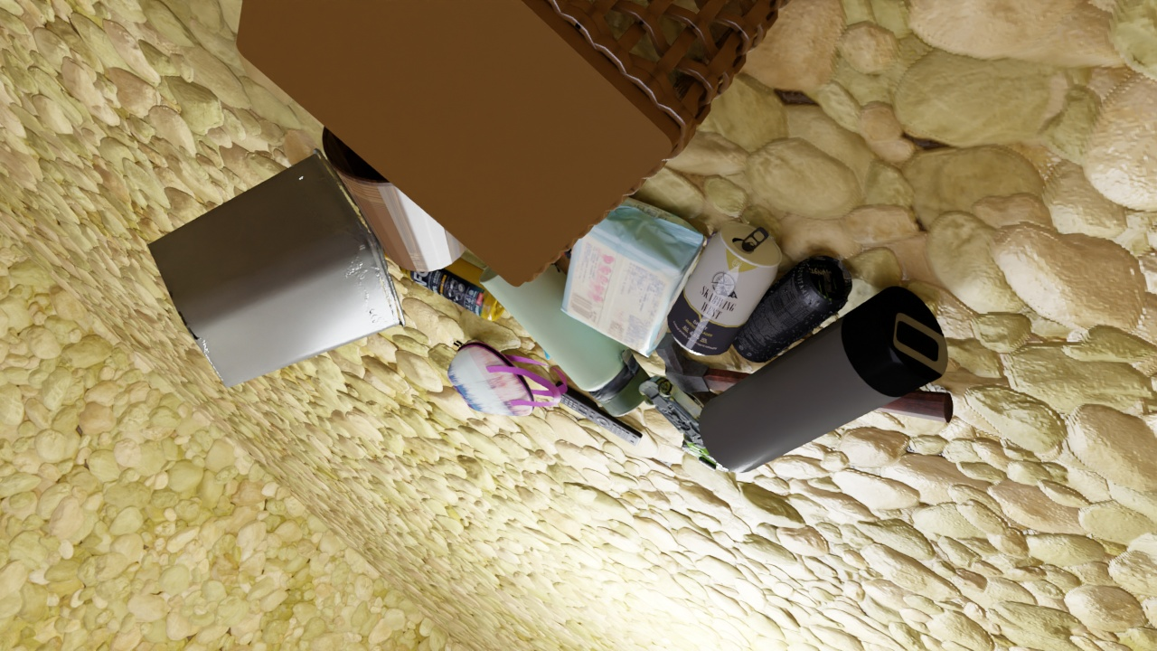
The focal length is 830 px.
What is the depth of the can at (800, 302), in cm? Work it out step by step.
Opposite edges: (735, 350), (845, 267)
Actual size parallel to the image plane ~ 12.3 cm
Size in pixels = sqrt((845 - 735)**2 + (350 - 267)**2) = 138 px
Distance = focal length * actual size / size in pixels = 830 * 12.3 / 138 = 74.0 cm
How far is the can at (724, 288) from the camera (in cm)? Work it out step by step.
Opposite edges: (758, 228), (691, 353)
Actual size parallel to the image plane ~ 12.6 cm
Size in pixels = sqrt((758 - 691)**2 + (353 - 228)**2) = 142 px
Distance = focal length * actual size / size in pixels = 830 * 12.6 / 142 = 73.6 cm
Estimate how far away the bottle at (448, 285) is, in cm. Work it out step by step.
Opposite edges: (402, 270), (497, 320)
Actual size parallel to the image plane ~ 13.1 cm
Size in pixels = sqrt((497 - 402)**2 + (320 - 270)**2) = 107 px
Distance = focal length * actual size / size in pixels = 830 * 13.1 / 107 = 101.6 cm
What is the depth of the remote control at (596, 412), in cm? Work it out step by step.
Opposite edges: (562, 393), (641, 438)
Actual size parallel to the image plane ~ 12.3 cm
Size in pixels = sqrt((641 - 562)**2 + (438 - 393)**2) = 91 px
Distance = focal length * actual size / size in pixels = 830 * 12.3 / 91 = 112.2 cm
